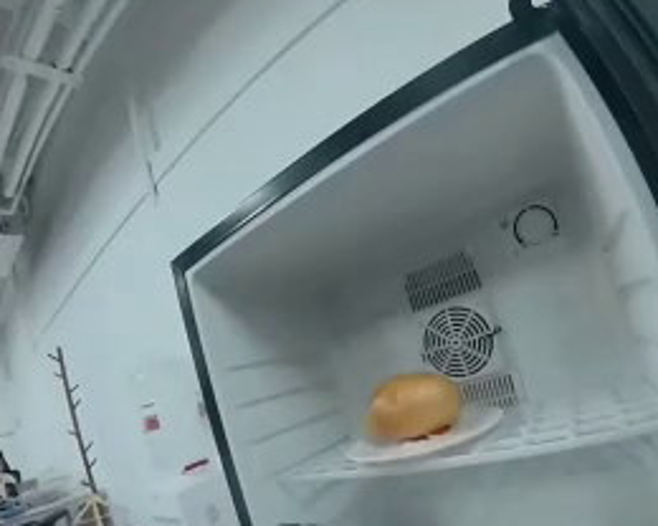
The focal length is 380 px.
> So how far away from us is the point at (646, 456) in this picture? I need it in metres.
0.29 m
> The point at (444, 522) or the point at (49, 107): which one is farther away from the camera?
the point at (49, 107)
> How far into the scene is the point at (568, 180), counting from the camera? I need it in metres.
0.36 m
